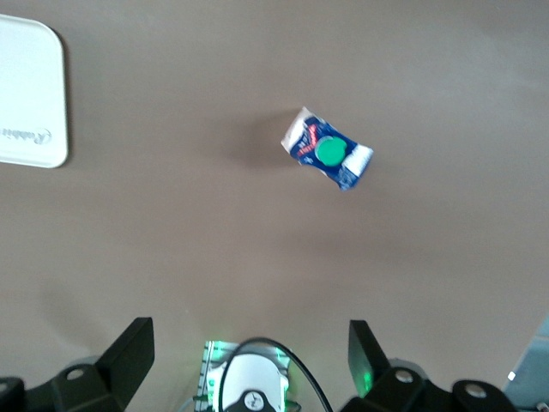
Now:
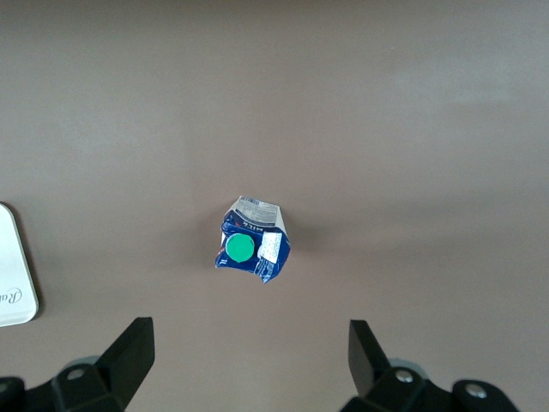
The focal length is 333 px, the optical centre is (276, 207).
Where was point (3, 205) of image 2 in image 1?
[53, 33]
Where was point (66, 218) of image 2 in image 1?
[121, 71]
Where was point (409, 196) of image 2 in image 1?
[451, 158]
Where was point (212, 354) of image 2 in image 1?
[227, 249]
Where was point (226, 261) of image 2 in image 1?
[311, 160]
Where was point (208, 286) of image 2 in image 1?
[245, 185]
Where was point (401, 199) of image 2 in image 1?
[443, 158]
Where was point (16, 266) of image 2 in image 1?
[53, 106]
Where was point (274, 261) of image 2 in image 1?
[357, 174]
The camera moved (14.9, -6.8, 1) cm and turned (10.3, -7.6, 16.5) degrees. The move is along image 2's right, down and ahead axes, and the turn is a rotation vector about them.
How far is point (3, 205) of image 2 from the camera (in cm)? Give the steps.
In image 1: (53, 33)
Lens distortion: small
With the camera's turn undone = (53, 33) rotated by (-10.3, 7.6, -16.5) degrees = (95, 167)
Disparity in x = 95 - 3 = 92 px
Pixels from centre = 95 - 276 = -181 px
Depth = (focal length · move right - pixels from centre · move ahead) / disparity = (333 · 14.9 - (-181) · 1) / 92 = (4961.7 - (-181)) / 92 = 5142.7 / 92 = 55.9 cm
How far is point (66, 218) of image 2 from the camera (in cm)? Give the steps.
In image 1: (121, 71)
Lens distortion: small
With the camera's turn undone = (121, 71) rotated by (-10.3, 7.6, -16.5) degrees = (156, 179)
Disparity in x = 156 - 66 = 90 px
Pixels from centre = 156 - 276 = -120 px
Depth = (focal length · move right - pixels from centre · move ahead) / disparity = (333 · 14.9 - (-120) · 1) / 90 = (4961.7 - (-120)) / 90 = 5081.7 / 90 = 56.5 cm
